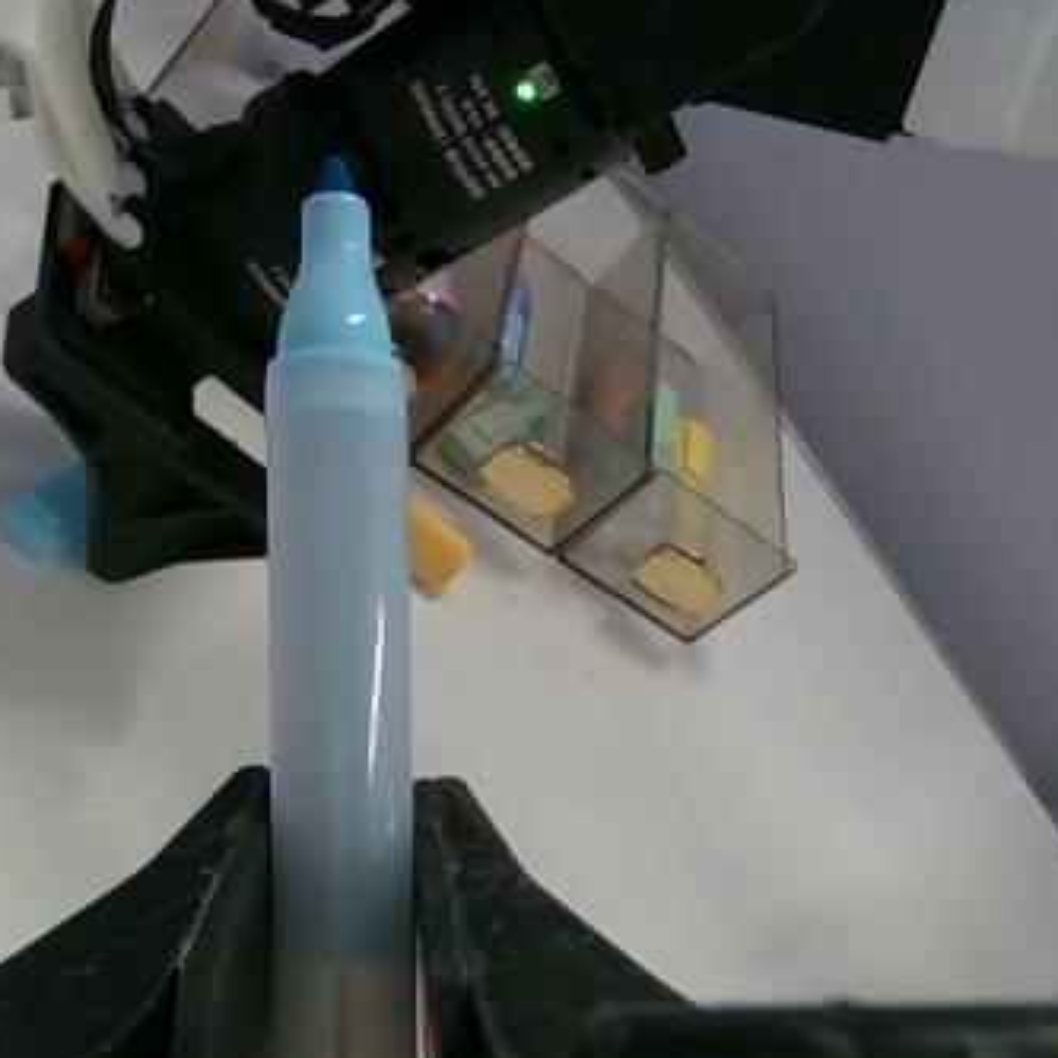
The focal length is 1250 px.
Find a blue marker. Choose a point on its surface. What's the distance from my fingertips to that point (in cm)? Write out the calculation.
Where the fingertips would meet: pixel (350, 798), depth ≈ 14.9 cm
Blue marker: pixel (344, 1011), depth ≈ 11.4 cm
Forward = object depth − fingertip depth = 11.4 − 14.9 = -3.5 cm
Right of the fingertips ≈ 0.1 cm
Down from the fingertips ≈ 1.6 cm
Total distance = √(forward² + right² + down²) = √((-3.5)² + 0.1² + 1.6²) = 3.8 cm
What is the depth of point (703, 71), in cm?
24.0
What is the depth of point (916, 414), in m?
0.744
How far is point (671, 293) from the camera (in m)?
0.681
